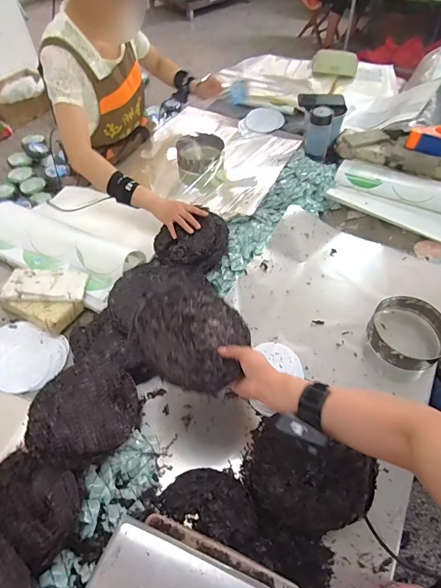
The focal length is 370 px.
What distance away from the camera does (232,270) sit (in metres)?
0.977

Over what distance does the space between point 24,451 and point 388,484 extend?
680 millimetres

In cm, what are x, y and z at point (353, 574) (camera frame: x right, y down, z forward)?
(22.4, 47.0, 58.2)

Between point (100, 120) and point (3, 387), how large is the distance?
2.799 ft

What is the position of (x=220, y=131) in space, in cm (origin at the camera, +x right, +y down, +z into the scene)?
(0.1, -64.3, 148.8)

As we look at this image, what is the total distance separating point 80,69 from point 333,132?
0.809 meters

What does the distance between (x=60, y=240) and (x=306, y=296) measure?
67.0 cm

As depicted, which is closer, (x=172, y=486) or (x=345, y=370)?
(x=172, y=486)

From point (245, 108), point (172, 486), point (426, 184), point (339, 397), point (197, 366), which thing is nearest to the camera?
point (339, 397)

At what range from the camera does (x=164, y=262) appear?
1.007m

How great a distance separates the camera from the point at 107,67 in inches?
44.50

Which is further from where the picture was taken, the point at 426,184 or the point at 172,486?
the point at 426,184

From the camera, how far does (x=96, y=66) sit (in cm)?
110.2

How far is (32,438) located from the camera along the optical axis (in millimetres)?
679

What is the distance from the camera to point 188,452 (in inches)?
28.42

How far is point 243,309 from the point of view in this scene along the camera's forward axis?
921mm

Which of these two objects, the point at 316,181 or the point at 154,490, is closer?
the point at 154,490

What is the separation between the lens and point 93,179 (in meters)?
1.036

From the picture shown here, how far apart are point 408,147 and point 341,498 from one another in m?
1.153

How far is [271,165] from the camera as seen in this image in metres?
1.354

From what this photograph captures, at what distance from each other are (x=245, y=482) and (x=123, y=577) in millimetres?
259

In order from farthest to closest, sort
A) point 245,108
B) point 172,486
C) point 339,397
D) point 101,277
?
point 245,108 → point 101,277 → point 172,486 → point 339,397

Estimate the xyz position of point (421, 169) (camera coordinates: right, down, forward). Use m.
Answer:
(0.689, -0.423, 1.248)
